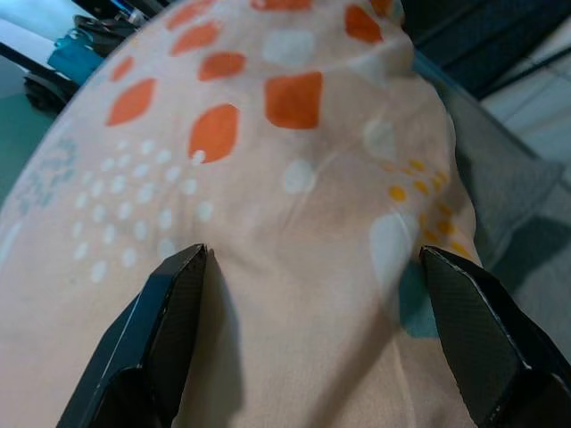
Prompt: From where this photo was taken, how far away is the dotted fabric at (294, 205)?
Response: I'd estimate 11.9 cm.

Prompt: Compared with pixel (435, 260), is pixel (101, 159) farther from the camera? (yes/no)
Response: yes

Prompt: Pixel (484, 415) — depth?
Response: Maybe 7.9 cm.

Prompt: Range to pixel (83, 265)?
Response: The camera is 13.5 cm from pixel (83, 265).

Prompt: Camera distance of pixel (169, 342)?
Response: 7.9 cm, roughly.

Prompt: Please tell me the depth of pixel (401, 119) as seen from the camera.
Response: Its depth is about 13.7 cm.

